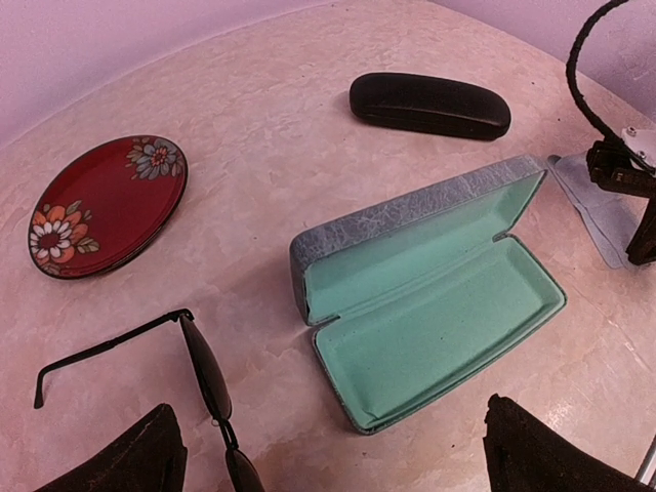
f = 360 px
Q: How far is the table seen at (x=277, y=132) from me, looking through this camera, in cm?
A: Close to 32.7cm.
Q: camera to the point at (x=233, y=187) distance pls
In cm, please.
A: I'd estimate 28.6cm.
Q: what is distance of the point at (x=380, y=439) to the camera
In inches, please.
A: Looks like 7.0in.
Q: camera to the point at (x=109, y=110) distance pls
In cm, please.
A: Somewhere near 37.6cm.
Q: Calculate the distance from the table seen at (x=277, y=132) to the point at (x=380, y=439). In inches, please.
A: 10.7in
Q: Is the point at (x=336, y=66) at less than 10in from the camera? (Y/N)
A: N.
